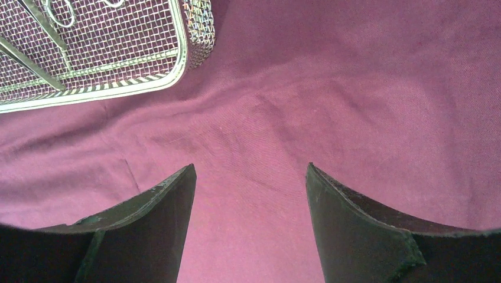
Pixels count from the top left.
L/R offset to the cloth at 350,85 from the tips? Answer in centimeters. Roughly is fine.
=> Roughly 8 cm to the right.
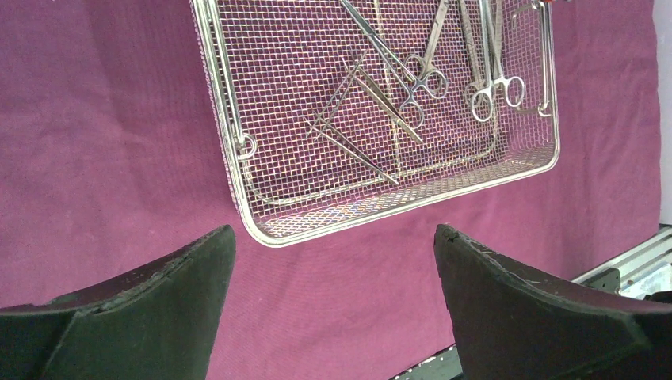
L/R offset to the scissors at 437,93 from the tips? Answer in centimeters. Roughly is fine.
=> Roughly 11 cm to the right.
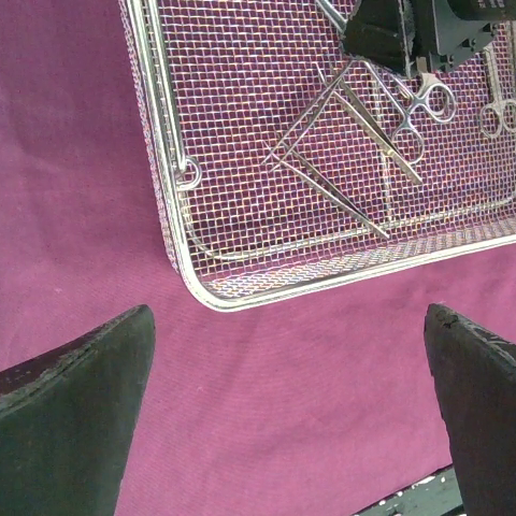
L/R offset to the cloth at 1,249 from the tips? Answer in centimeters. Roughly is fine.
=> Roughly 16 cm to the left.
